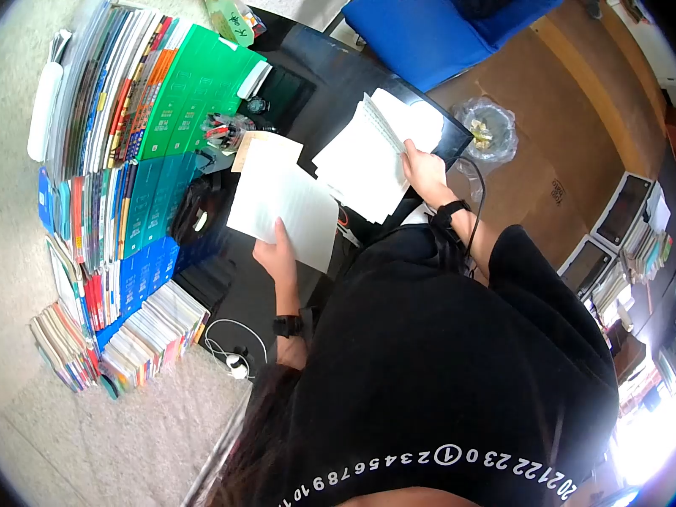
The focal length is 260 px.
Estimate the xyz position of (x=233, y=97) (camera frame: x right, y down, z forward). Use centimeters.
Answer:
(-27.2, -40.8, 55.1)

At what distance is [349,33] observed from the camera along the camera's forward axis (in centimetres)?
94.7

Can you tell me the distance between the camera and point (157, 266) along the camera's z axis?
75.0 cm

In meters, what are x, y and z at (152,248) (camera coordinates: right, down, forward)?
(-0.582, -0.010, 0.665)

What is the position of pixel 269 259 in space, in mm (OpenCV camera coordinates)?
(-122, 10, 447)

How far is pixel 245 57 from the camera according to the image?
45.4cm

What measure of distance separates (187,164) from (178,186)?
76mm

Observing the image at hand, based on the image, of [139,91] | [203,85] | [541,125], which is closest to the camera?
[139,91]

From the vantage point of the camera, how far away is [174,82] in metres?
0.338

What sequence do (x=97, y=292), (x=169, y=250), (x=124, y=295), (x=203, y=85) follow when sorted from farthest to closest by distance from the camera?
(x=169, y=250)
(x=124, y=295)
(x=97, y=292)
(x=203, y=85)

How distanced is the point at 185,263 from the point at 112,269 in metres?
0.514

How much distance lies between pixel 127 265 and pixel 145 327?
1.044 feet

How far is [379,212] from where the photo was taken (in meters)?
0.661

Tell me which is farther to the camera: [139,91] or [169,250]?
[169,250]

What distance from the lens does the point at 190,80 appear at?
0.371m

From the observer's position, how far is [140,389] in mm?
736

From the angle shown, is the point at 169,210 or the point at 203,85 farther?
the point at 169,210

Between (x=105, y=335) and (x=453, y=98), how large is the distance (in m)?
1.780

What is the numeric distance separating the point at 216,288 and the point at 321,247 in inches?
31.50

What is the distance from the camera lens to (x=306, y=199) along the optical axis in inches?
21.14

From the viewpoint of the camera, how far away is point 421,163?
463 mm

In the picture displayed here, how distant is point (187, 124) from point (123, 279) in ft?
1.606

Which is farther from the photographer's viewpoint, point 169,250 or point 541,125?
point 541,125
